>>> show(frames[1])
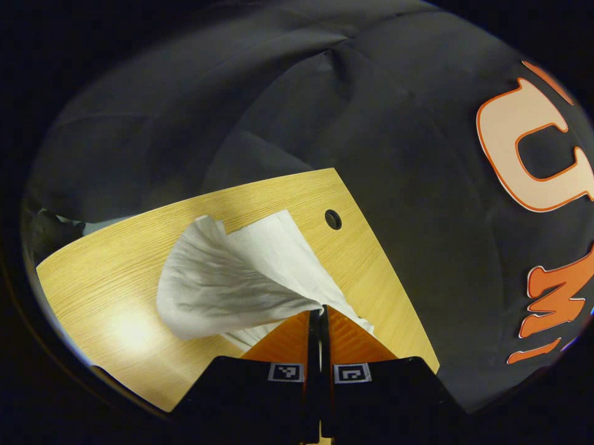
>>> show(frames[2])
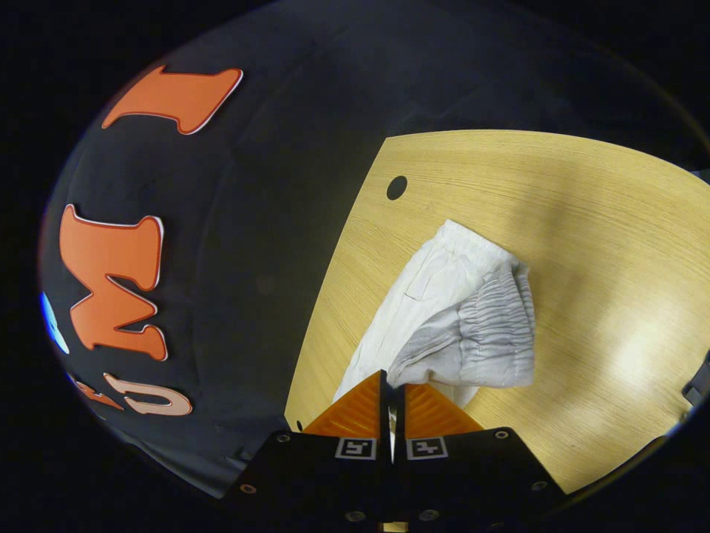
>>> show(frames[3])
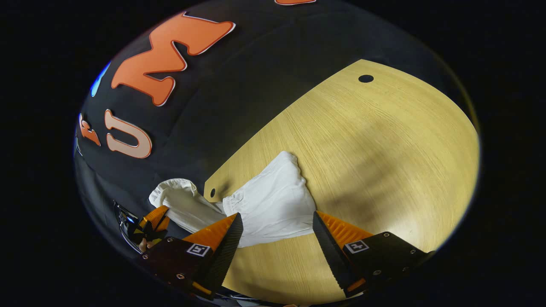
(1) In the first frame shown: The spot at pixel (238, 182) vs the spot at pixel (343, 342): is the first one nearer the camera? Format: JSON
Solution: {"value": false}
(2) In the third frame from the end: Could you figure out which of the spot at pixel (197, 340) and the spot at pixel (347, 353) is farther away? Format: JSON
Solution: {"value": "spot at pixel (197, 340)"}
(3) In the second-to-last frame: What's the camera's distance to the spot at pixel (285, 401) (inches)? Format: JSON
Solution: {"value_in": 26.6}
